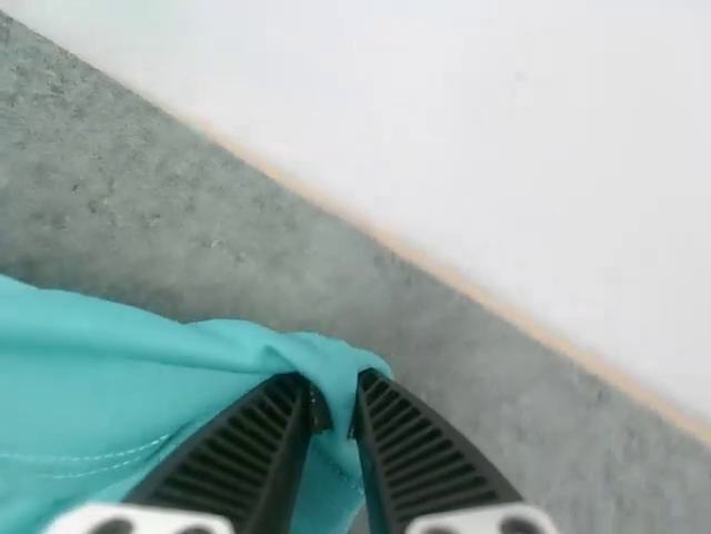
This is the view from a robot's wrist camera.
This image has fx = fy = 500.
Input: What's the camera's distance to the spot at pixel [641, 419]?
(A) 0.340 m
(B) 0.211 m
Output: A
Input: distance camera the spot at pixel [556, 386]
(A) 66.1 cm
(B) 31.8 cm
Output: B
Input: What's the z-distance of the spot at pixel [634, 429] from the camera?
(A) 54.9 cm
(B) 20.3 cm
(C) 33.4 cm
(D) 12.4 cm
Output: C
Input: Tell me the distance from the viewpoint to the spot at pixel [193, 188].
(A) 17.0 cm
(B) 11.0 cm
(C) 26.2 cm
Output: C
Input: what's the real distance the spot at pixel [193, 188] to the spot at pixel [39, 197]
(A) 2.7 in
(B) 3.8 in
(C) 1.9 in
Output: A
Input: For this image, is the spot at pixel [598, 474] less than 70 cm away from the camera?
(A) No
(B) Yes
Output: B
